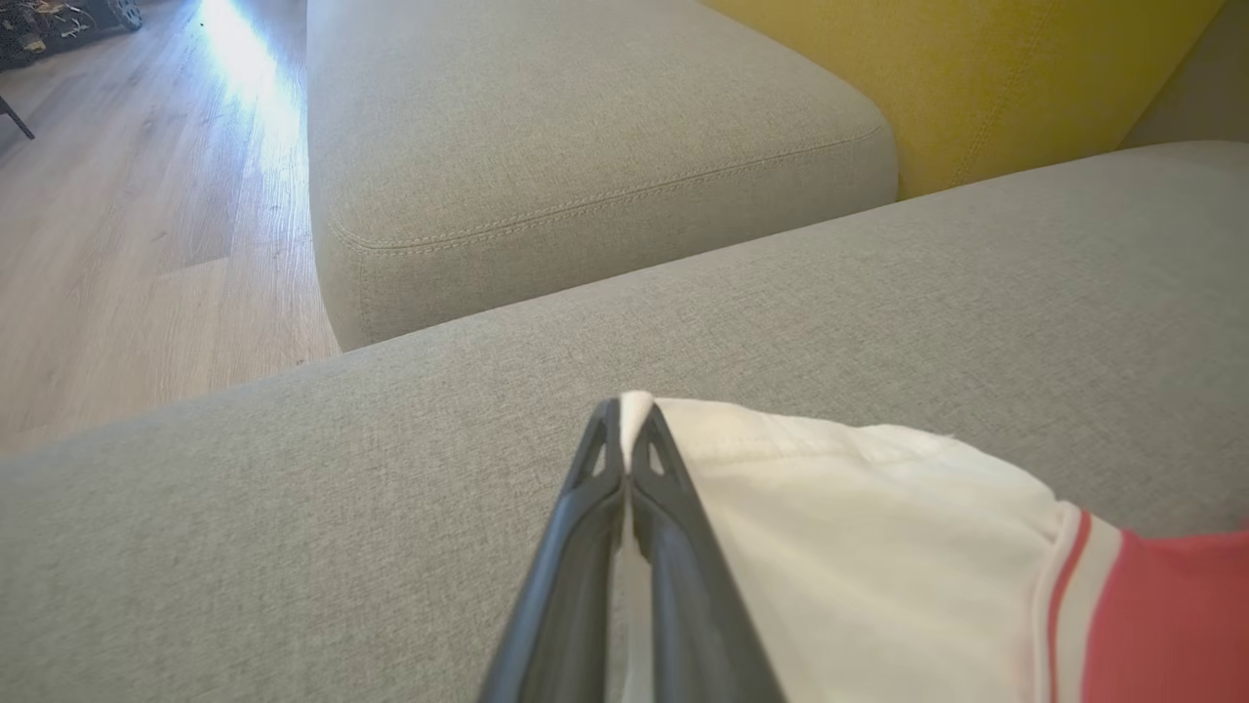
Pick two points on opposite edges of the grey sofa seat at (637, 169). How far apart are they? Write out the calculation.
Real span ≈ 55.3 cm
Edges: (310, 175), (896, 166)
Span in pixels = √((896 − 310)² + (175 − 166)²) = 586 px
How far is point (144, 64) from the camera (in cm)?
159.4
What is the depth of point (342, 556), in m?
0.16
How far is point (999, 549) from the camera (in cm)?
14.1
